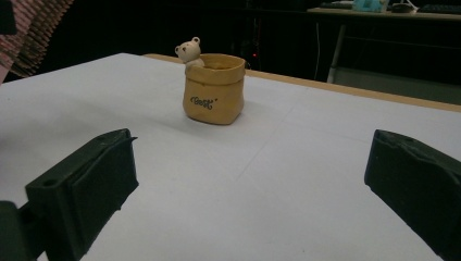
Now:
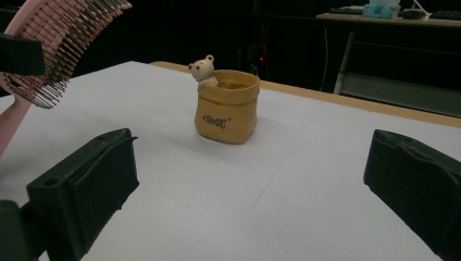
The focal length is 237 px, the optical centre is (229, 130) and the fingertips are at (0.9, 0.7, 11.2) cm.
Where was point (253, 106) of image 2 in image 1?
[240, 87]
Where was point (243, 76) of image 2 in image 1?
[229, 59]
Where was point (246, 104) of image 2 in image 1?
[232, 85]
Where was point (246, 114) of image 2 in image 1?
[232, 95]
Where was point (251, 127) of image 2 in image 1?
[238, 109]
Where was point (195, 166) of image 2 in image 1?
[182, 145]
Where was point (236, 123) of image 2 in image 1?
[222, 103]
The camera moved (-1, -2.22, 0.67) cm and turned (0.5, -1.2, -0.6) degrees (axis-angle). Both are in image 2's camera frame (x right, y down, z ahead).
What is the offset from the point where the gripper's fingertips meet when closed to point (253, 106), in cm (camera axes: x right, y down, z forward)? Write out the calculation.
Same point in image 1: (240, 87)
Lens distortion: small
Corrected for the turn = (240, 87) rotated by (-0.5, 1.2, 0.6) degrees = (245, 89)
Parallax in y = 89 - 106 = -17 px
Pixels from centre = 89 - 130 = -41 px
Depth = (focal length · move down - pixels from centre · move ahead) / parallax = (237 · (-2.22) - (-41) · 0.67) / (-17) = (-526.14 - (-27.47)) / (-17) = -498.67 / (-17) = 29.3 cm
Right of the camera = (x - centre x) · depth / focal length = (253 - 229) · 29.3 / 237 = 3.0 cm
Down from the camera = (y - centre y) · depth / focal length = (106 - 130) · 29.3 / 237 = -3.0 cm
Offset = (right, down, depth) - fingertips = (3.0, -3.0, 29.3) - (0.9, 0.7, 11.2) = (2.1, -3.7, 18.1) cm
If I closed now, would that point be between the fingertips? no
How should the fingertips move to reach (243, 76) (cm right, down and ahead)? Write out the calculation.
Same point in image 1: (229, 59)
Lens distortion: small
Corrected for the turn = (229, 59) rotated by (-0.5, 1.2, 0.6) degrees = (235, 61)
Parallax in y = 61 - 76 = -15 px
Pixels from centre = 61 - 130 = -69 px
Depth = (focal length · move down - pixels from centre · move ahead) / parallax = (237 · (-2.22) - (-69) · 0.67) / (-15) = (-526.14 - (-46.23)) / (-15) = -479.91 / (-15) = 32.0 cm
Right of the camera = (x - centre x) · depth / focal length = (243 - 229) · 32.0 / 237 = 1.9 cm
Down from the camera = (y - centre y) · depth / focal length = (76 - 130) · 32.0 / 237 = -7.3 cm
Offset = (right, down, depth) - fingertips = (1.9, -7.3, 32.0) - (0.9, 0.7, 11.2) = (1.0, -8.0, 20.8) cm
If I closed now, would that point be between the fingertips? no
